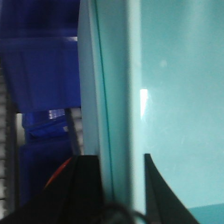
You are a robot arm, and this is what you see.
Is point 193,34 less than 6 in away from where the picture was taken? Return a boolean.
false
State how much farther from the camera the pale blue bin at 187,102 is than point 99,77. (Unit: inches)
about 3.6 in
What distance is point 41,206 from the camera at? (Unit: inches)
about 2.8 in
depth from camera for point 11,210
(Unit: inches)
about 14.4 in
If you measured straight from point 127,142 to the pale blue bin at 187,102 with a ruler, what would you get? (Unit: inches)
about 5.2 in
